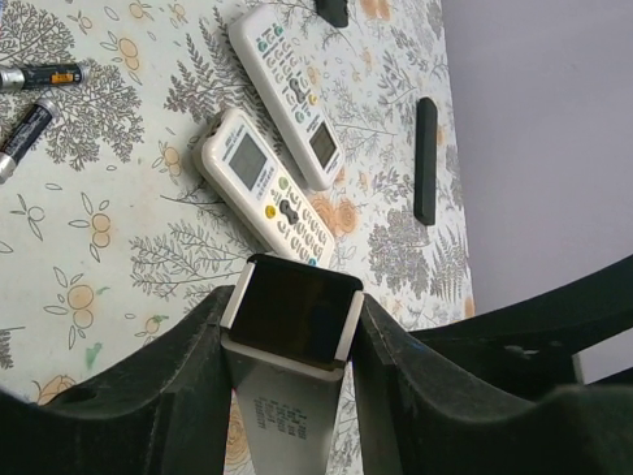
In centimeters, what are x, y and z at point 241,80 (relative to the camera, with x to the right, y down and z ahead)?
(-5.1, -10.5, 34.0)

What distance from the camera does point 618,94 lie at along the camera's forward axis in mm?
659

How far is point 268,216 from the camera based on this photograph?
0.31 metres

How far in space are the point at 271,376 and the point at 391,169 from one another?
43.3 centimetres

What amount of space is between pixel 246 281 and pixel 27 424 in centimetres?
8.3

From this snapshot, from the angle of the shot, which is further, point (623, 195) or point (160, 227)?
point (623, 195)

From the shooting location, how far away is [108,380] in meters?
0.08

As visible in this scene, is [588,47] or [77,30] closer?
[77,30]

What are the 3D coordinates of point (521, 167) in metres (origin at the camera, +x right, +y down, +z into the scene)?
(0.287, -0.098, 0.722)

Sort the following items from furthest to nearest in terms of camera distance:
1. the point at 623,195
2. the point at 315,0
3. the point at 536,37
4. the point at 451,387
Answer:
the point at 536,37
the point at 623,195
the point at 315,0
the point at 451,387

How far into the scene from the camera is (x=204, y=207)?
0.30m

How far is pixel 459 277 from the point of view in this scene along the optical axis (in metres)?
0.67

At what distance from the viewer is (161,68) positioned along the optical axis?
0.928ft

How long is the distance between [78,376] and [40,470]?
202 millimetres

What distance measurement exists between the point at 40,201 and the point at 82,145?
3.5 cm

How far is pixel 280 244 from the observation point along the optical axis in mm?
321

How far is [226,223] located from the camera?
0.31m

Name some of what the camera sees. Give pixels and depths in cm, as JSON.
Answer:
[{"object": "slim silver-white remote control", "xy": [287, 432], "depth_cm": 14.8}]
